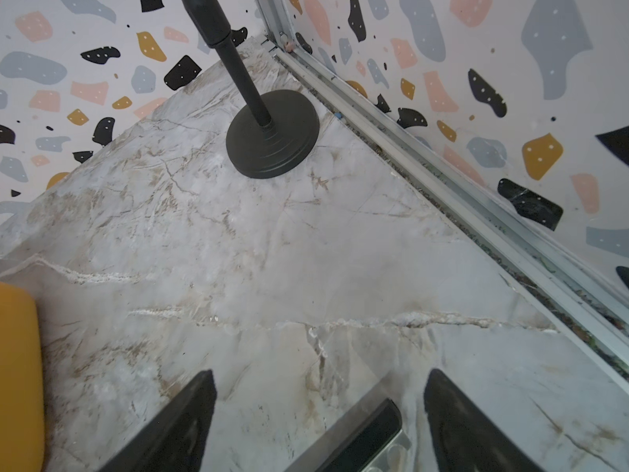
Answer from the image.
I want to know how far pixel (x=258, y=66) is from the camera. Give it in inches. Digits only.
15.0

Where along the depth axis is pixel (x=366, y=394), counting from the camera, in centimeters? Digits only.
19.1

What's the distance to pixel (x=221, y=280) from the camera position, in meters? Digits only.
0.263

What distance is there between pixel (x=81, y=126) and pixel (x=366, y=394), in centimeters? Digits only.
51.3

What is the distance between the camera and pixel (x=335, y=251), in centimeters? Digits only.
24.0

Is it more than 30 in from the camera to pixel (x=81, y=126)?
no

